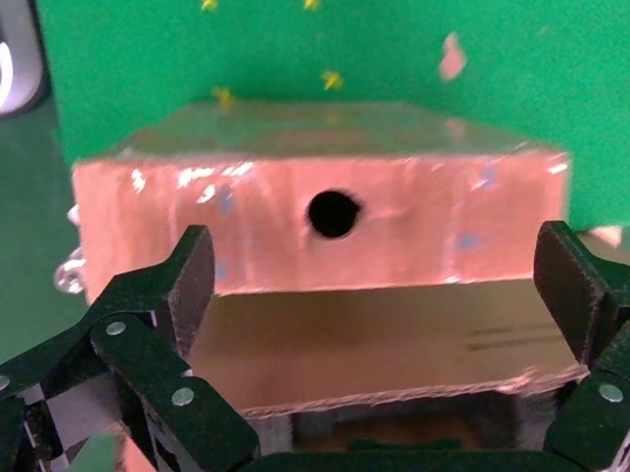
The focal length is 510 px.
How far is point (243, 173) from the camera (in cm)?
19.9
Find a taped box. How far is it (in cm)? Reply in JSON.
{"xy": [421, 174], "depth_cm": 20.5}
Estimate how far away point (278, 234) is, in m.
0.207
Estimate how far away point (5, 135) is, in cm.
40.0
